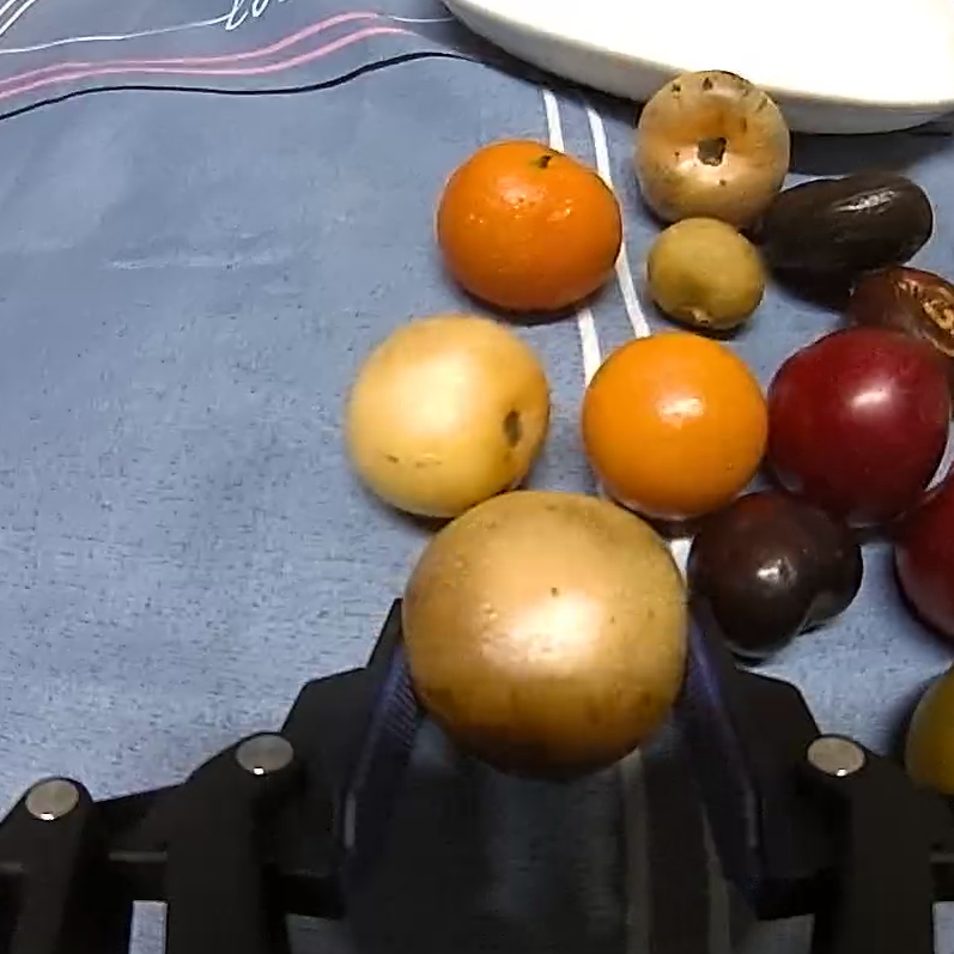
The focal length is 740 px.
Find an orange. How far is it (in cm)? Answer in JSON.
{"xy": [674, 426], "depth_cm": 12.8}
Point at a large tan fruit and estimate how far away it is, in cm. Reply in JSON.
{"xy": [545, 633], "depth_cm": 9.6}
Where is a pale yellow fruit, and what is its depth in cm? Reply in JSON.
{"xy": [447, 414], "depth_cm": 12.5}
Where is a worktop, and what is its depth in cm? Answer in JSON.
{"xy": [70, 412], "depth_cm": 15.3}
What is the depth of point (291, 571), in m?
0.14
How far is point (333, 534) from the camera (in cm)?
14.0
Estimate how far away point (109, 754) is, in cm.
10.9
